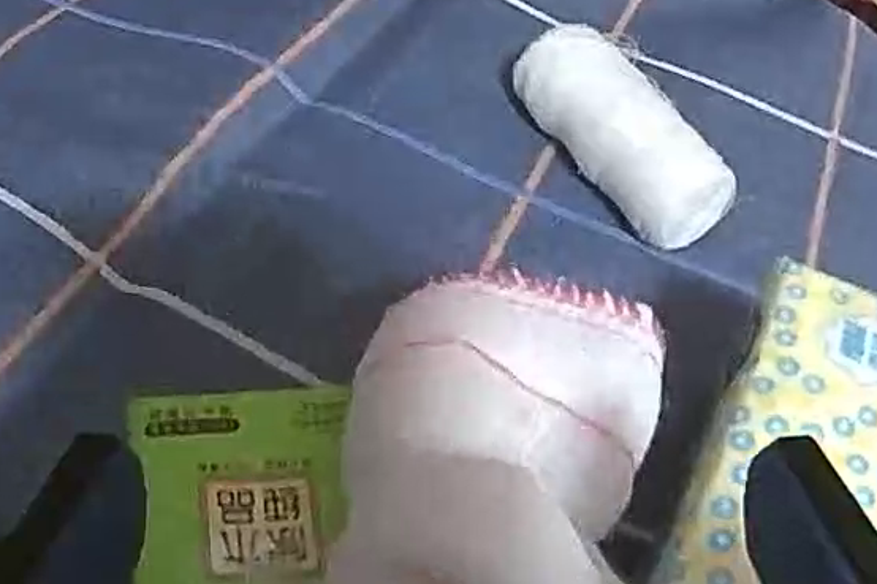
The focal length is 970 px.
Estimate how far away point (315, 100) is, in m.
0.303
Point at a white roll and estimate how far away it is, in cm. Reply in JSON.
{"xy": [627, 138], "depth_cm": 28.3}
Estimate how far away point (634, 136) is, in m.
0.281
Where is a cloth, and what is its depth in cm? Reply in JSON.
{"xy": [160, 89], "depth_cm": 29.5}
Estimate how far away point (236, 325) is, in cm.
23.6
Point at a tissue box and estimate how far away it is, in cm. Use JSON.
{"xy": [239, 467], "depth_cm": 17.8}
